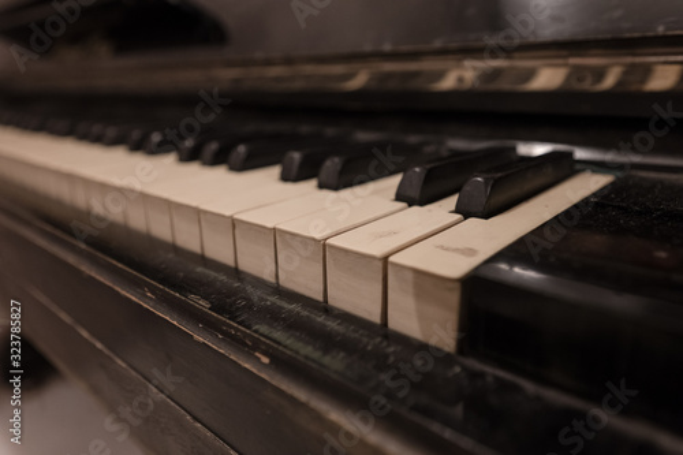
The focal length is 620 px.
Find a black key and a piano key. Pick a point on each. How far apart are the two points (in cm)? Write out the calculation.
Black key: pixel (374, 163), depth ≈ 31.2 cm
Piano key: pixel (461, 254), depth ≈ 20.6 cm
Gap across the image ≈ 4.7 cm
Depth gap = 31.2 − 20.6 = 10.6 cm
Total distance = √(gap across the image² + depth gap²) = √(4.7² + 10.6²) = 11.6 cm
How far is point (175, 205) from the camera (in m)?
0.279
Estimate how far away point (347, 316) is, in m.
0.221
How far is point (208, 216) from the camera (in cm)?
26.3
